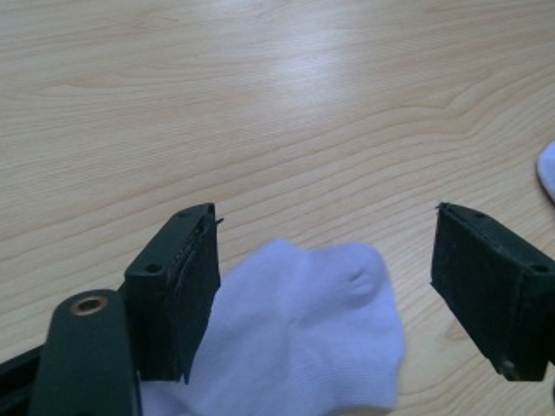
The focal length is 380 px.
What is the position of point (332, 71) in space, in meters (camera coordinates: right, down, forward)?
(0.039, -0.097, 0.268)

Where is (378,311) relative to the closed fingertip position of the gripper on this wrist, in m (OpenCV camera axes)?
(0.033, 0.038, 0.052)

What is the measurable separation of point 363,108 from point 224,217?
12.3cm

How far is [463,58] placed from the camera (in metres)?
0.290

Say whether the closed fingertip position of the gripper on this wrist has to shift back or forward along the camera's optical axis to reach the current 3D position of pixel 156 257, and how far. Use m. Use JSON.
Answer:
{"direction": "back", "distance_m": 0.038}

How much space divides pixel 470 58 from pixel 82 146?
28.5cm

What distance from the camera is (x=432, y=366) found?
15.8cm

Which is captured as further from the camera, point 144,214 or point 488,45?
point 488,45

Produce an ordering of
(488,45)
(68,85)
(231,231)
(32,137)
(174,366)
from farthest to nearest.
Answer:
(488,45), (68,85), (32,137), (231,231), (174,366)

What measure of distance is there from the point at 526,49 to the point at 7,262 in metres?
0.386

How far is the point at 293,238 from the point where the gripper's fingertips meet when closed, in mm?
77

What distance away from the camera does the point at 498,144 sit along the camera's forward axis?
0.779ft

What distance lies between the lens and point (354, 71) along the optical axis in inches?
10.62

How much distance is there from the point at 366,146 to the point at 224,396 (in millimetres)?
157

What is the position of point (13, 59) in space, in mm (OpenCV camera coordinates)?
(-176, -99, 253)

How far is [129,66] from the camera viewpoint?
0.256 m

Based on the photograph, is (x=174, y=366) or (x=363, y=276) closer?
(x=174, y=366)

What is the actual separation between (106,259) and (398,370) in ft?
0.448

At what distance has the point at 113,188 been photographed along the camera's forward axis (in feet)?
0.655

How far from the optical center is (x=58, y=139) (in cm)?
21.6

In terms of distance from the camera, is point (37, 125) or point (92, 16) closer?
point (37, 125)

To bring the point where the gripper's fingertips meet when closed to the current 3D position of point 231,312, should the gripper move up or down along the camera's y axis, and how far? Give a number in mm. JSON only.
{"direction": "down", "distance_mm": 37}

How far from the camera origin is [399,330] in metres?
0.161

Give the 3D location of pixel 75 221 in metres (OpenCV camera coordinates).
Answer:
(-0.099, 0.006, 0.187)

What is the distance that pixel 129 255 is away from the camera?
0.179 meters

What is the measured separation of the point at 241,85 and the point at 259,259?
0.133m

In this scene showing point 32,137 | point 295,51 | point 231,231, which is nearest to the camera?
point 231,231
